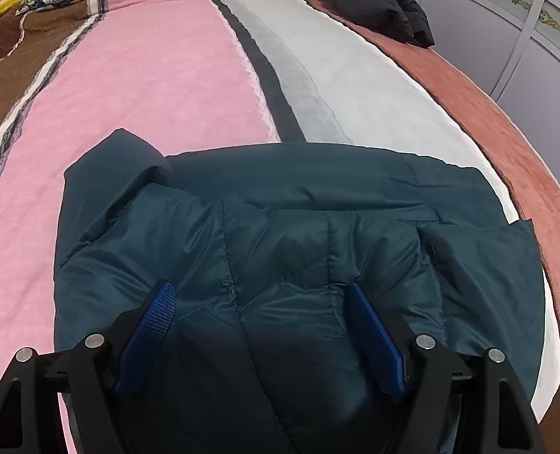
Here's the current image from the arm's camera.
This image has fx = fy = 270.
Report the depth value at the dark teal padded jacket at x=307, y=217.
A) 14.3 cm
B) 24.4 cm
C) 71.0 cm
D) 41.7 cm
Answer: A) 14.3 cm
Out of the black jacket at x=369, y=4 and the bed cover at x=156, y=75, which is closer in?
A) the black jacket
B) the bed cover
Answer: B) the bed cover
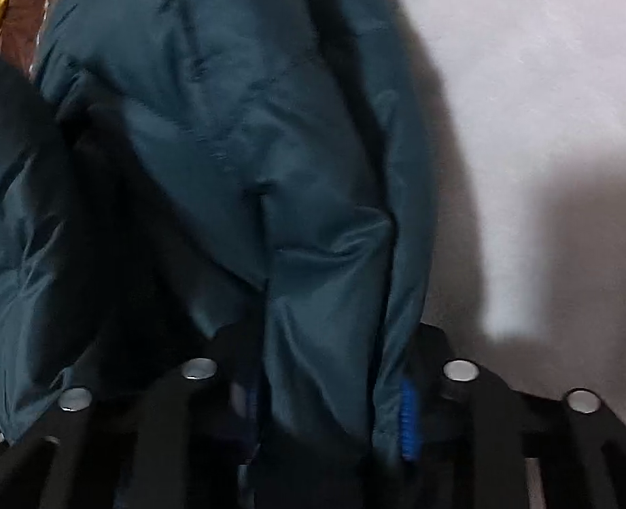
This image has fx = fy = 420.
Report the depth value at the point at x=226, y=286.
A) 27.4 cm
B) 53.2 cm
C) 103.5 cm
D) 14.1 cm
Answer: D) 14.1 cm
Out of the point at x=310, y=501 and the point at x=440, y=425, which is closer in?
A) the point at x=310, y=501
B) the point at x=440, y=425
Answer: B) the point at x=440, y=425
